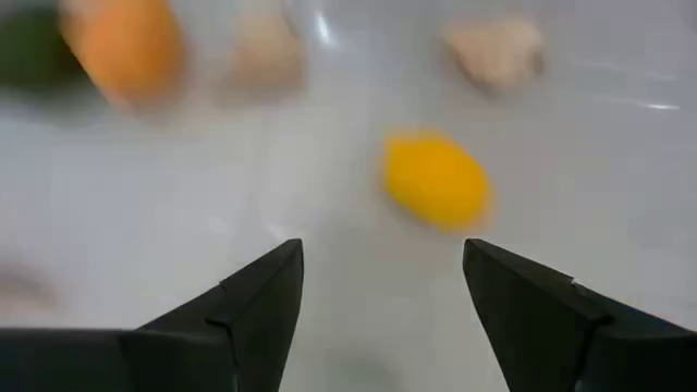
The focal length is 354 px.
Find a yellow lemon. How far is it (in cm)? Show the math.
Position in the image: (437, 182)
Endpoints: (384, 181), (487, 181)
Apparent size = 487 - 384 = 103 px
Actual size ≈ 6.0 cm
Distance from the camera = focal length · actual size / apparent size = 354 · 6.0 / 103 = 20.6 cm
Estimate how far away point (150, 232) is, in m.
0.230
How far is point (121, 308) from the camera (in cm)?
22.4
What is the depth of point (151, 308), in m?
0.225
